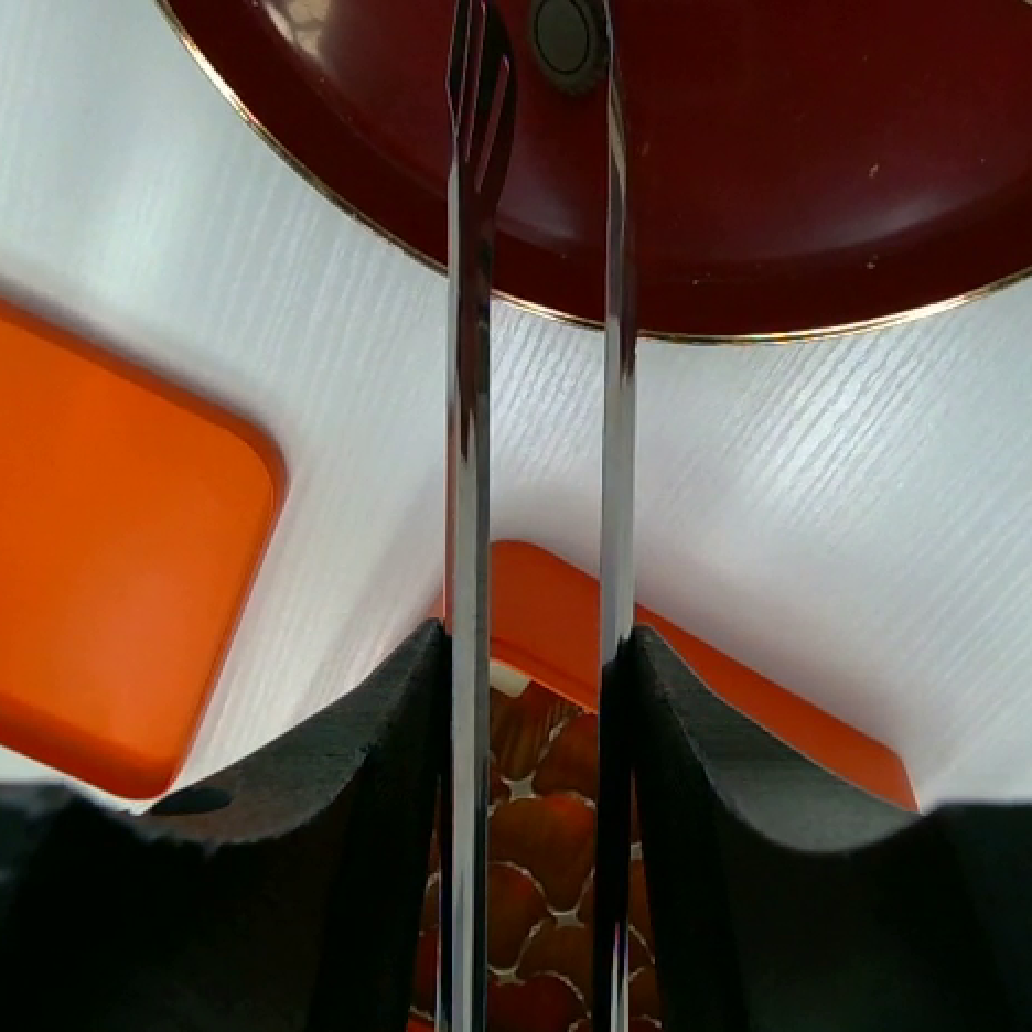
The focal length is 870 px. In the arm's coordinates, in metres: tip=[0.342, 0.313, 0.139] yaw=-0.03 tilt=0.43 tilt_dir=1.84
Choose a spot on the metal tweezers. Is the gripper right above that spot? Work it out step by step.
Metal tweezers: at (464, 880)
Going straight down, the gripper lands at: (597, 406)
Offset right in the image ≈ -0.005 m
Offset up in the image ≈ -0.016 m
Image right, in the arm's axes = (cos(yaw), sin(yaw)) = (cos(-0.03), sin(-0.03)) = (1.000, -0.030)
Image up, in the arm's axes = (-sin(yaw), cos(yaw)) = (0.030, 1.000)
Move = offset right · image right + offset up · image up = -0.005 · (1.000, -0.030) + (-0.016) · (0.030, 1.000) = (-0.005, -0.016) m
New position = tip + move = (0.342, 0.313) + (-0.005, -0.016) = (0.337, 0.297) m
Distance to move = √((-0.005)² + (-0.016)²) = 0.017 m
Lined up (within 0.02 m)? 0.017 < 0.02, so yes
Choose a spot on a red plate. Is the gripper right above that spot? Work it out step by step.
Red plate: at (861, 164)
Going straight down, the gripper lands at: (597, 406)
Offset right in the image ≈ 0.064 m
Offset up in the image ≈ 0.069 m
Image right, in the arm's axes = (cos(yaw), sin(yaw)) = (cos(-0.03), sin(-0.03)) = (1.000, -0.030)
Image up, in the arm's axes = (-sin(yaw), cos(yaw)) = (0.030, 1.000)
Move = offset right · image right + offset up · image up = 0.064 · (1.000, -0.030) + 0.069 · (0.030, 1.000) = (0.066, 0.067) m
New position = tip + move = (0.342, 0.313) + (0.066, 0.067) = (0.408, 0.380) m
Distance to move = √(0.066² + 0.067²) = 0.094 m
Lined up (within 0.02 m)? 0.094 ≥ 0.02, so no
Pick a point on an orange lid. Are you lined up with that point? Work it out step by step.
Orange lid: at (60, 517)
Going straight down, the gripper lands at: (597, 406)
Offset right in the image ≈ -0.188 m
Offset up in the image ≈ -0.051 m
Image right, in the arm's axes = (cos(yaw), sin(yaw)) = (cos(-0.03), sin(-0.03)) = (1.000, -0.030)
Image up, in the arm's axes = (-sin(yaw), cos(yaw)) = (0.030, 1.000)
Move = offset right · image right + offset up · image up = -0.188 · (1.000, -0.030) + (-0.051) · (0.030, 1.000) = (-0.190, -0.045) m
New position = tip + move = (0.342, 0.313) + (-0.190, -0.045) = (0.152, 0.268) m
Distance to move = √((-0.190)² + (-0.045)²) = 0.195 m
Lined up (within 0.02 m)? 0.195 ≥ 0.02, so no
